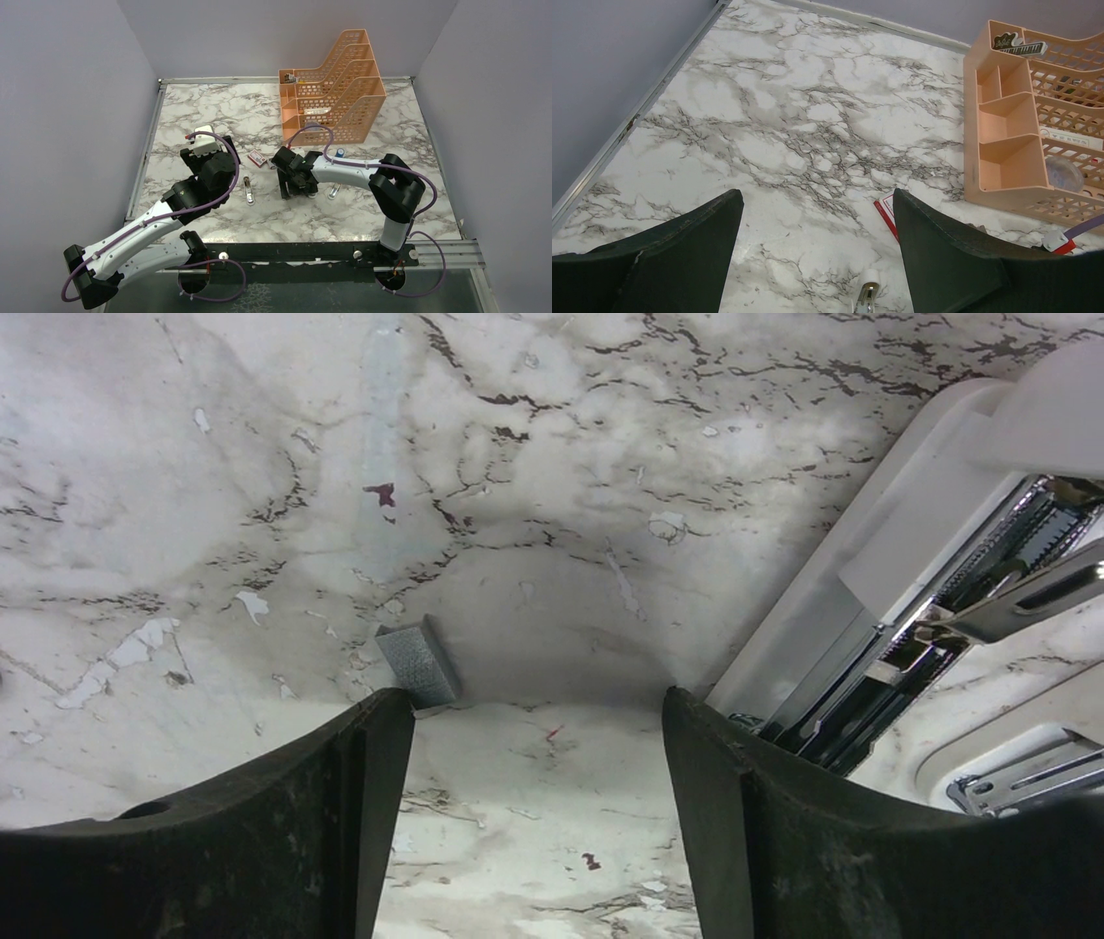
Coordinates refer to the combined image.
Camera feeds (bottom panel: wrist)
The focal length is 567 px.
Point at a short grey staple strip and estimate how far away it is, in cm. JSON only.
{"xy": [421, 661], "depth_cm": 14.4}
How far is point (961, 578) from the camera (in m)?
0.095
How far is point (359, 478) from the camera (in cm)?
12.0
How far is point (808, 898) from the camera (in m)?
0.064
